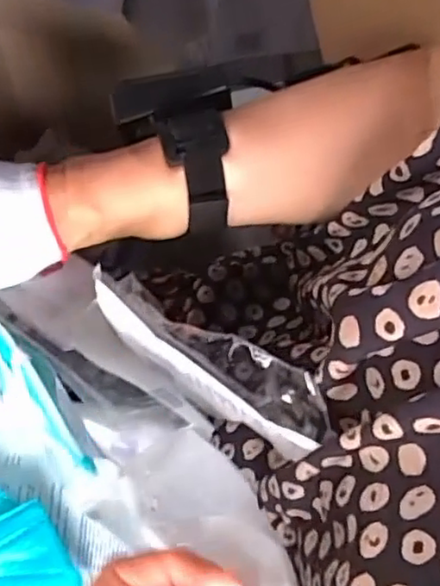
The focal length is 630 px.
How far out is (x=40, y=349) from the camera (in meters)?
0.341

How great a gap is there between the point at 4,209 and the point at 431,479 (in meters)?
0.242

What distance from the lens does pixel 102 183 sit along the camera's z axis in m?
0.344

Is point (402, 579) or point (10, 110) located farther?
point (10, 110)

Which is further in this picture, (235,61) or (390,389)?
(235,61)

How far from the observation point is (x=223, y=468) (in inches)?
13.43

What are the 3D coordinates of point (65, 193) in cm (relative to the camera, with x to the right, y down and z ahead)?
(-8.2, -5.1, 34.2)

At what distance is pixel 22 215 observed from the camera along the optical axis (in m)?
0.336

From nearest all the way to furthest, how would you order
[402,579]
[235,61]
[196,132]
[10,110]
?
[402,579] → [196,132] → [10,110] → [235,61]

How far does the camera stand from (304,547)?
0.294 meters

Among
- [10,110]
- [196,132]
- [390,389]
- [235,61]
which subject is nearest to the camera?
[390,389]

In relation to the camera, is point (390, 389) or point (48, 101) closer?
point (390, 389)

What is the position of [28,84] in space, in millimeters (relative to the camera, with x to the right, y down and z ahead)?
(-224, -238, 768)

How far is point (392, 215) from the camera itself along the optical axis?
0.310m

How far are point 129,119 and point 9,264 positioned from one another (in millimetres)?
114

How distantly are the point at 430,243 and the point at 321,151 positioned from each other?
12.8cm

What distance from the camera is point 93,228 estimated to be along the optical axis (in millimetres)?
349

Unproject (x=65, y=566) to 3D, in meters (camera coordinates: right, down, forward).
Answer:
(-0.094, 0.166, 0.361)

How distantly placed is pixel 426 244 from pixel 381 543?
0.109 metres

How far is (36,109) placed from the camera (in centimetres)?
78.7

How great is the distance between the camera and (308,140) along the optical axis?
351 mm

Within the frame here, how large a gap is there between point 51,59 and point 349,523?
679 mm
